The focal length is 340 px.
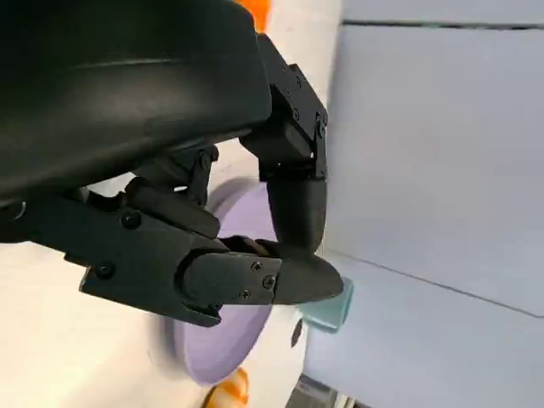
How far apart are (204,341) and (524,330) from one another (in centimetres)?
51.4

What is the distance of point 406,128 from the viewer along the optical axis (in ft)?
1.70

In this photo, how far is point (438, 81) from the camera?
47.4 cm

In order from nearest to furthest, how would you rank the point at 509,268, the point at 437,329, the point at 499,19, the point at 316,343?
the point at 499,19 → the point at 509,268 → the point at 437,329 → the point at 316,343

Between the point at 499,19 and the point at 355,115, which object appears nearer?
the point at 499,19

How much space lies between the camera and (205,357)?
325mm

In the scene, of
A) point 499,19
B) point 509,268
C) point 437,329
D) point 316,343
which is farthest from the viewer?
point 316,343

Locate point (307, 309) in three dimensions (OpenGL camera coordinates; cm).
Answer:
(4.9, -16.8, -53.6)

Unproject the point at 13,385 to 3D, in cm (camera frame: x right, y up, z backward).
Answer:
(-12.6, -8.6, -15.8)

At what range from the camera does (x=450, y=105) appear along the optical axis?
1.566 ft

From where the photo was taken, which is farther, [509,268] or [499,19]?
[509,268]

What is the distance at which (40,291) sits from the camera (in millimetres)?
164

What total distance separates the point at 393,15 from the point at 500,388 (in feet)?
2.11

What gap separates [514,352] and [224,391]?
48.7 cm

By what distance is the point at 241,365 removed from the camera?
42.8cm

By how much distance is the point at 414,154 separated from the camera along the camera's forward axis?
1.718 ft

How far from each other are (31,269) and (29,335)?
33mm

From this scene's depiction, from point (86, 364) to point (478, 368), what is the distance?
0.64m

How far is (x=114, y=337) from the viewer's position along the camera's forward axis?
0.710ft

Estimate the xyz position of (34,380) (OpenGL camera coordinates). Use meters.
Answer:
(-0.123, -0.089, -0.168)

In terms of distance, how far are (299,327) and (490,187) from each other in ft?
1.42

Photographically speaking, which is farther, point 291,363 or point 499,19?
point 291,363

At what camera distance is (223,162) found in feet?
0.95
